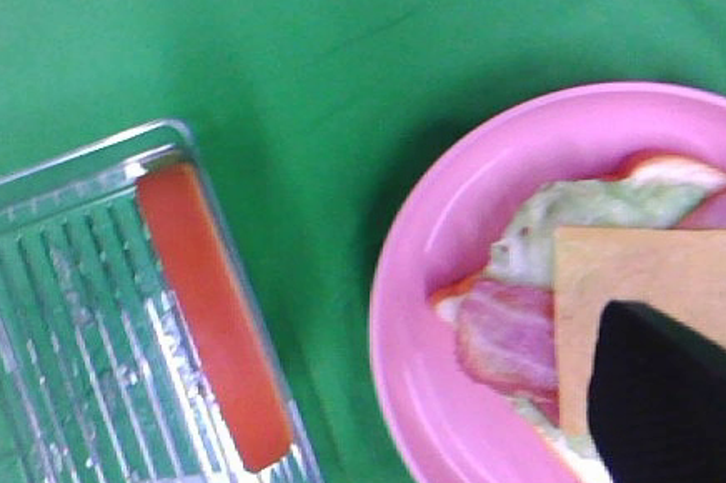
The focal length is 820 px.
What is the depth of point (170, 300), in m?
0.37
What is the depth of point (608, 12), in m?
0.37
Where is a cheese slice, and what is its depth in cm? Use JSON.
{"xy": [720, 280], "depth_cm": 32.4}
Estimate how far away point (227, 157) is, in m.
0.37
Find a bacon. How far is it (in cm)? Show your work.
Pixel: (505, 327)
Edges: (457, 348), (553, 348)
Span in the image = 553 - 457 = 96 px
Real span ~ 3.7 cm
Depth = focal length * real span / span in the image = 820 * 3.7 / 96 = 31.6 cm
